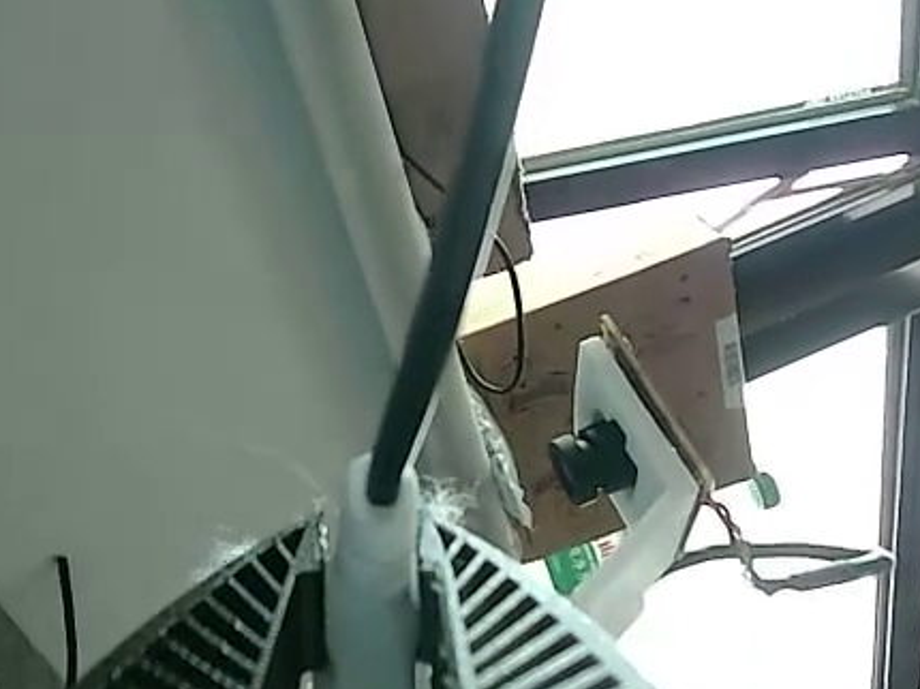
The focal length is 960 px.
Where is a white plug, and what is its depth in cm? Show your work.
Pixel: (364, 634)
Endpoints: (325, 609), (417, 614)
Apparent span = sqrt((417 - 325)**2 + (614 - 609)**2) = 92 px
Real span ~ 1.1 cm
Depth = focal length * real span / apparent span = 960 * 1.1 / 92 = 11.5 cm
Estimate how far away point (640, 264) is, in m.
0.562
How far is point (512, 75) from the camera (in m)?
0.100
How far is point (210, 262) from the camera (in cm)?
44.7
